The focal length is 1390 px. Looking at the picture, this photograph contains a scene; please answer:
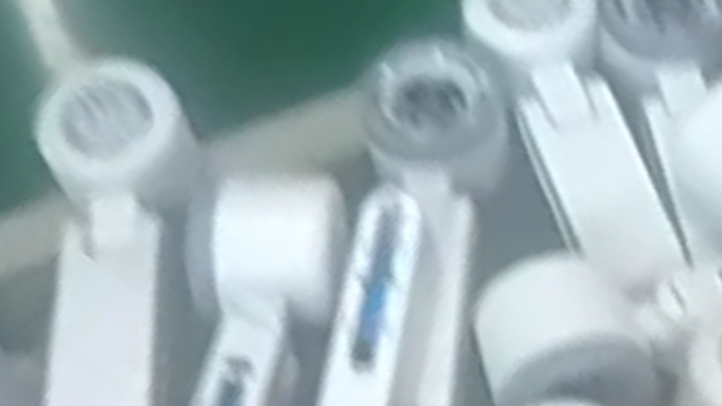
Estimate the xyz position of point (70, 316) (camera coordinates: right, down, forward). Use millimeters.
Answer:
(-110, 44, 547)

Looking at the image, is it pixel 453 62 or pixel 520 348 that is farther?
pixel 453 62

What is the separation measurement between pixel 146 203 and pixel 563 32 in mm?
183

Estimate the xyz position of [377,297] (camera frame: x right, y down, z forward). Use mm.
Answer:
(6, 33, 488)

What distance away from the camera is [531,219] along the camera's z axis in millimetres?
592

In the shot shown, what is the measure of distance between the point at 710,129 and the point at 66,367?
25.9cm

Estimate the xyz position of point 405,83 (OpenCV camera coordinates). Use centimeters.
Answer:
(1.8, -4.8, 56.9)

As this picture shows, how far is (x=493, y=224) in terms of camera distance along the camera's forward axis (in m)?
0.588

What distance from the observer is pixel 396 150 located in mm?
558

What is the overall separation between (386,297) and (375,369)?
0.094 ft

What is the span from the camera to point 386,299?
48.6 centimetres

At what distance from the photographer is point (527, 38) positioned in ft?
1.895

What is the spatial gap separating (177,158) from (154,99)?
0.029 m

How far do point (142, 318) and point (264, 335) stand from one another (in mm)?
59

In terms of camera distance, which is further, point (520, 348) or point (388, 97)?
point (388, 97)

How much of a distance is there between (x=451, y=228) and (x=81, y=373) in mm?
149

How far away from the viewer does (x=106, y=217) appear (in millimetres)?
572

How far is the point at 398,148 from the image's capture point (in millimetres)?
558

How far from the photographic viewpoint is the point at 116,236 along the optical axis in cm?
56.6

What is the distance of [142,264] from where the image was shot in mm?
558
